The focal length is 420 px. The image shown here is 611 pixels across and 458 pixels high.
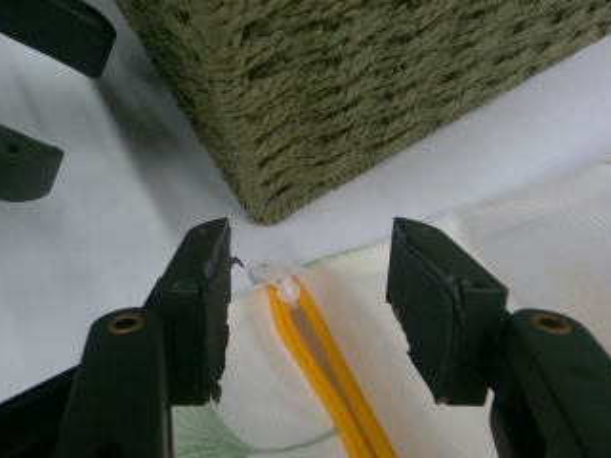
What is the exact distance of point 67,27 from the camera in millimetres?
141

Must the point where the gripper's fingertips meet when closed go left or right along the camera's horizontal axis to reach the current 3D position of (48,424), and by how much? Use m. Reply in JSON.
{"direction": "left", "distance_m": 0.040}

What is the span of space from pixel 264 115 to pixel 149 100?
10.6cm

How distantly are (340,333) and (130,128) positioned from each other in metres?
0.134

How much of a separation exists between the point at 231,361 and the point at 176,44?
0.106m

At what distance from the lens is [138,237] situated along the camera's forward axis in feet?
0.545

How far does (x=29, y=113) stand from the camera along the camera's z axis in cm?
19.6

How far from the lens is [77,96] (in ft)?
0.655

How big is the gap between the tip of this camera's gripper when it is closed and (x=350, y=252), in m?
0.051

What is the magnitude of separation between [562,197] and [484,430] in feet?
0.314

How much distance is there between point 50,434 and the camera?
6.0 cm

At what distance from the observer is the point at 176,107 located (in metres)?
0.194

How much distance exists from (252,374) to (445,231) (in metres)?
0.090

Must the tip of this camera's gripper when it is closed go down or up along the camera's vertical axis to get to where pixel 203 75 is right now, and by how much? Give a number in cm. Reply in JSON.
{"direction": "up", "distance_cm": 4.8}

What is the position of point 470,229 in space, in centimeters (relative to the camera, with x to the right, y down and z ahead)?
(6.3, 0.0, 16.5)

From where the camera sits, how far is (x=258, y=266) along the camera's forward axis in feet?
0.524

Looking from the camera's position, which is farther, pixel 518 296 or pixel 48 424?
pixel 518 296

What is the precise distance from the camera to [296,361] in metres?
0.143

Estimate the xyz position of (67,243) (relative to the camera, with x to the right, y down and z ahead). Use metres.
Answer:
(-0.099, 0.006, 0.166)

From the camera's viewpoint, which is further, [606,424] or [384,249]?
[384,249]

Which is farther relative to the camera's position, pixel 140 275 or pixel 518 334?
pixel 140 275

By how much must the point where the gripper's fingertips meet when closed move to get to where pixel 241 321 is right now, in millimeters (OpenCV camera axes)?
(-24, 28, 38)

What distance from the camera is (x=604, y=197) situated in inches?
6.66

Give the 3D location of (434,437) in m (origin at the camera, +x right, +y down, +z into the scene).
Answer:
(0.040, 0.065, 0.132)

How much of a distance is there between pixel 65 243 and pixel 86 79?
3.64 inches

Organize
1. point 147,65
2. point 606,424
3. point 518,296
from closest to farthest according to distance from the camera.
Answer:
point 606,424 < point 518,296 < point 147,65

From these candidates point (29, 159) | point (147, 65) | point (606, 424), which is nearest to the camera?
point (606, 424)
